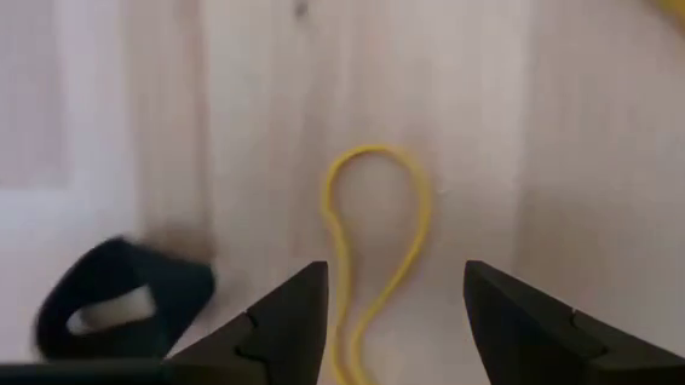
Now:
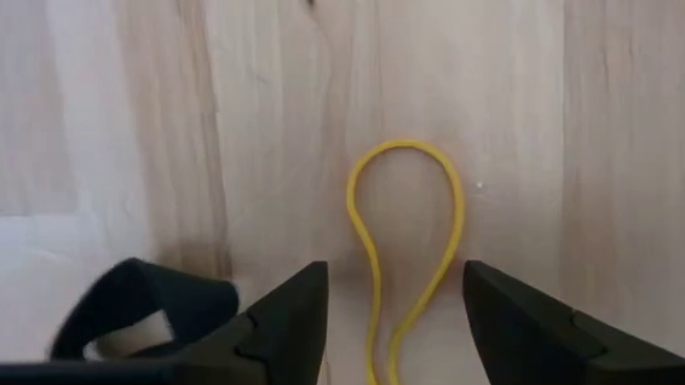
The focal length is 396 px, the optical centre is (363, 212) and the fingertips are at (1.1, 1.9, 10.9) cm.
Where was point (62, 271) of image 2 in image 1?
[52, 245]
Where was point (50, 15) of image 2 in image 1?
[57, 12]
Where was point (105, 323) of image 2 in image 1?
[90, 296]
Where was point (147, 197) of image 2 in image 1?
[137, 180]
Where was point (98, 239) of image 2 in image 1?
[89, 216]
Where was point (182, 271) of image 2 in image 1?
[165, 254]
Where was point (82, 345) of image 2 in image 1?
[67, 317]
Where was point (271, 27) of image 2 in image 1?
[265, 34]
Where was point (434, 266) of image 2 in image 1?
[400, 257]
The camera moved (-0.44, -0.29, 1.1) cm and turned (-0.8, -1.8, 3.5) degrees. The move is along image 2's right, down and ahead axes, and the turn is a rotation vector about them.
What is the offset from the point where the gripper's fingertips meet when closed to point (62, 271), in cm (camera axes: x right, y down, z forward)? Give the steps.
In image 1: (52, 245)
Lens distortion: small
With the camera's turn undone = (52, 245) rotated by (0.8, 1.8, -3.5) degrees = (74, 257)
Shift in y = 257 - 271 = -14 px
Pixels from centre = 257 - 212 = 45 px
Depth = (focal length * move down - pixels from centre * move ahead) / shift = (396 * (-0.29) - 45 * 1.1) / (-14) = (-114.84 - 49.5) / (-14) = -164.34 / (-14) = 11.7 cm
Right of the camera = (x - centre x) * depth / focal length = (62 - 363) * 11.7 / 396 = -8.9 cm
Down from the camera = (y - centre y) * depth / focal length = (271 - 212) * 11.7 / 396 = 1.7 cm
Offset = (right, down, depth) - fingertips = (-8.9, 1.7, 11.7) - (1.1, 1.9, 10.9) = (-10.0, -0.2, 0.8) cm
Would closing now pinch that exact spot? no
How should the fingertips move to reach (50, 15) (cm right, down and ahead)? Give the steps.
In image 1: (57, 12)
Lens distortion: small
With the camera's turn undone = (57, 12) rotated by (0.8, 1.8, -3.5) degrees = (63, 28)
Shift in x = 63 - 50 = 13 px
Pixels from centre = 63 - 363 = -300 px
Depth = (focal length * move right - pixels from centre * move ahead) / shift = (396 * (-0.44) - (-300) * 1.1) / 13 = (-174.24 - (-330)) / 13 = 155.76 / 13 = 12.0 cm
Right of the camera ≈ -9.6 cm
Down from the camera ≈ -6.1 cm
Offset = (right, down, depth) - fingertips = (-9.6, -6.1, 12.0) - (1.1, 1.9, 10.9) = (-10.7, -8.0, 1.1) cm
Would closing now pinch that exact spot? no
